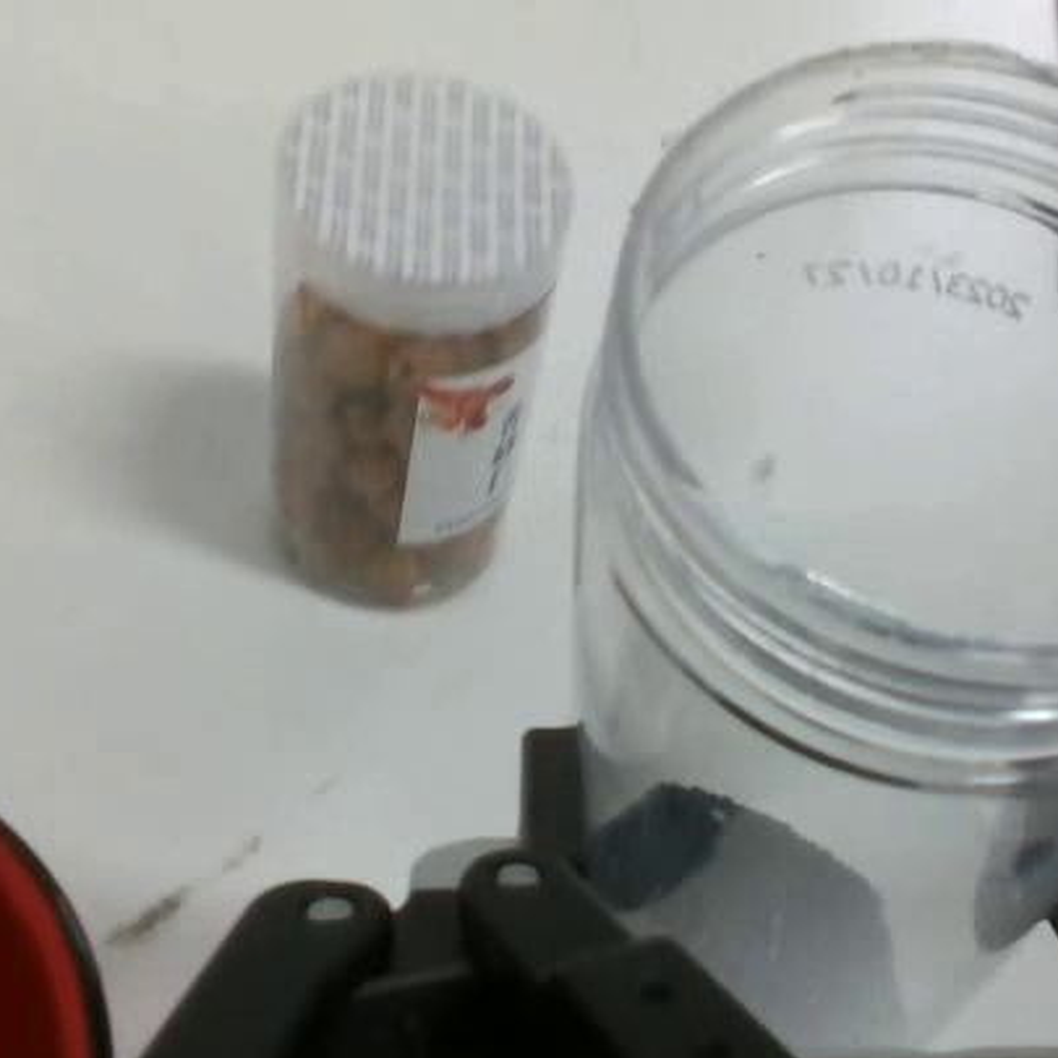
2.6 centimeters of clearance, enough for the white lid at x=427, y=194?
No.
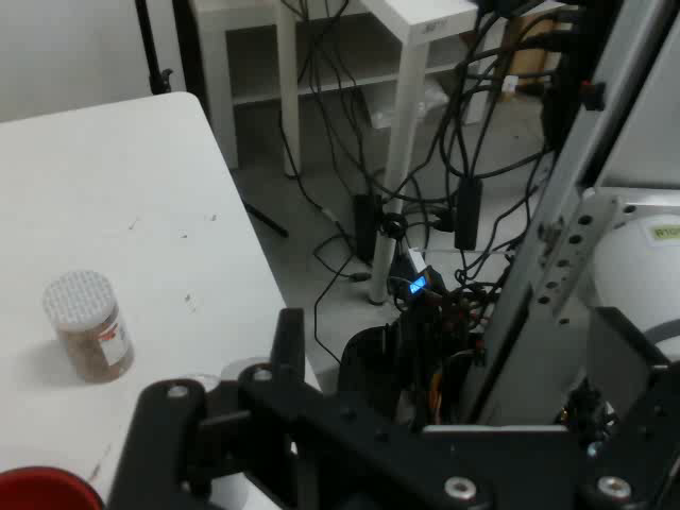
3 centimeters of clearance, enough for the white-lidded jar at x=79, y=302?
No.
